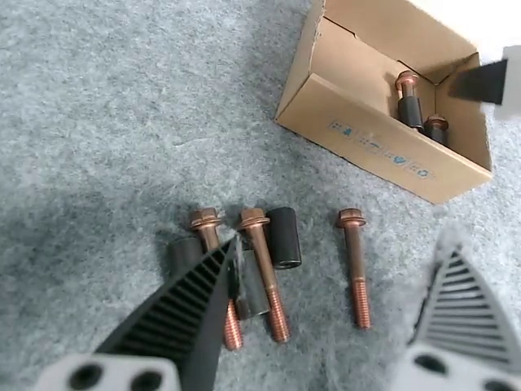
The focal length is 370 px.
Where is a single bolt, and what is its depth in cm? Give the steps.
Pixel: (355, 270)
Endpoints: (350, 208), (357, 325)
Size in the image = √((357 - 350)² + (325 - 208)²) = 117 px
Actual size ≈ 7.1 cm
Depth = focal length × actual size / size in the image = 370 × 7.1 / 117 = 22.5 cm
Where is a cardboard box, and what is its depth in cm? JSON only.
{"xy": [383, 151], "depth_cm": 25.4}
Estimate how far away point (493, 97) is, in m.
0.207
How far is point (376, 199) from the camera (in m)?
0.269
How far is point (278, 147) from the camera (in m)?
0.252
